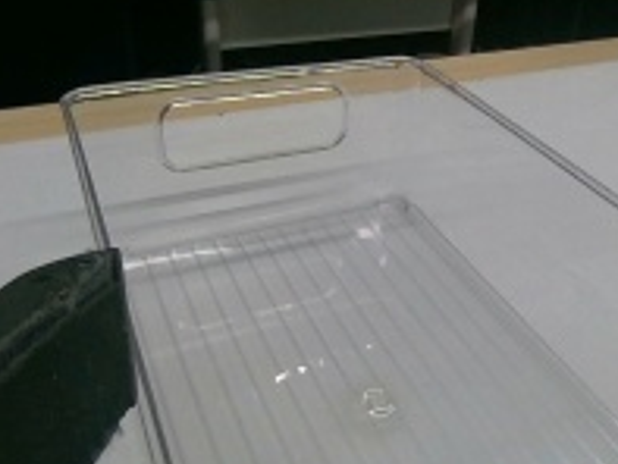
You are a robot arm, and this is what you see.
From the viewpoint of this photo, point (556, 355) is 0.27 m away.
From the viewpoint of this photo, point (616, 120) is 0.45 m away.
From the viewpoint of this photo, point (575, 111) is 0.46 m away.
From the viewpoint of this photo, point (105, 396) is 0.08 m away.
